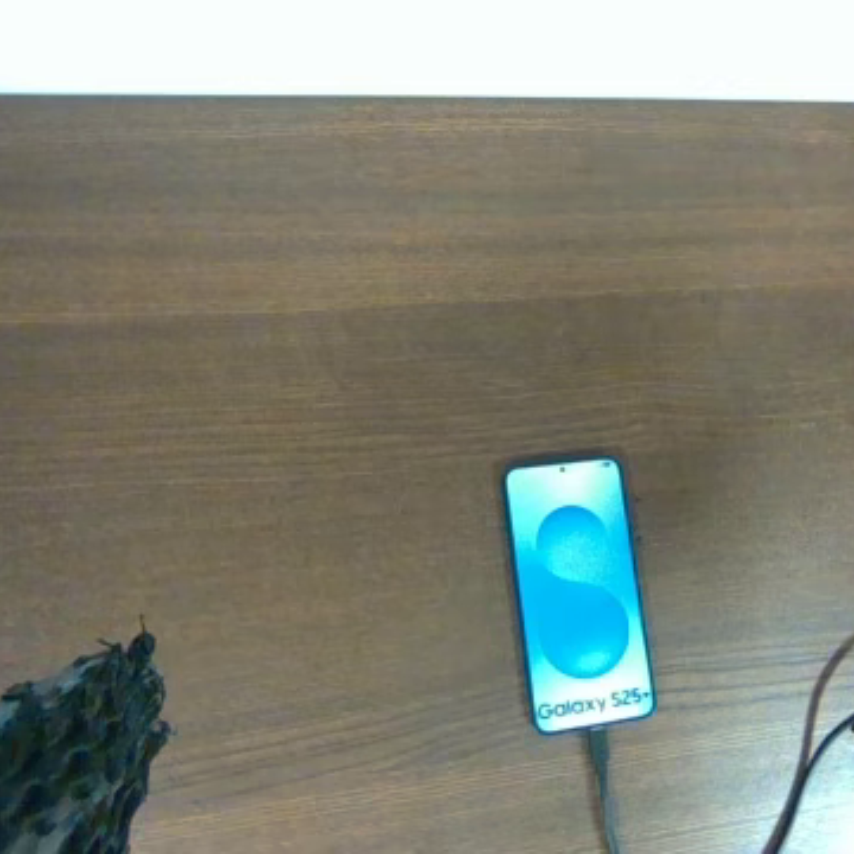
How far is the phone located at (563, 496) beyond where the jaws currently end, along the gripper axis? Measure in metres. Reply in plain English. 0.339 meters or so.
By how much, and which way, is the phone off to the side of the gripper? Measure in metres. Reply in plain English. Best guess: 0.023 meters right.
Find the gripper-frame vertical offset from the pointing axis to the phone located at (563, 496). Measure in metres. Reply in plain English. You'd move 0.175 meters down.
